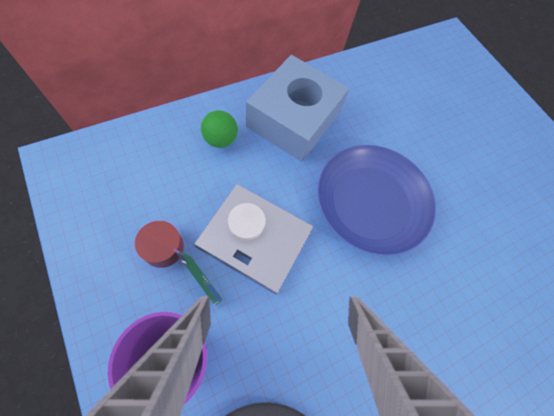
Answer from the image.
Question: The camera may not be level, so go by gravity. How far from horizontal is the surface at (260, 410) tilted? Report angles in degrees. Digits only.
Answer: 20

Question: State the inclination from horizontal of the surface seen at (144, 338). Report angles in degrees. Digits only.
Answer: 84

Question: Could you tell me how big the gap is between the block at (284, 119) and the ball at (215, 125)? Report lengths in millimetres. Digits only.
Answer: 18

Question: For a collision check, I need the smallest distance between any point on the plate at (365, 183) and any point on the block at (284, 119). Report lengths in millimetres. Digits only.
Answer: 31

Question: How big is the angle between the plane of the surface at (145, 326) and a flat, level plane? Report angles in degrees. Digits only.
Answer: 84

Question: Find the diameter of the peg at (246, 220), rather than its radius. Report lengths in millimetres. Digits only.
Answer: 44

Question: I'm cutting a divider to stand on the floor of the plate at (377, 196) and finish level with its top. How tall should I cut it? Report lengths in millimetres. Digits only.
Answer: 20

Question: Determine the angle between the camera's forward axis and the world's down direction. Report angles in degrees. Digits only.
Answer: 23

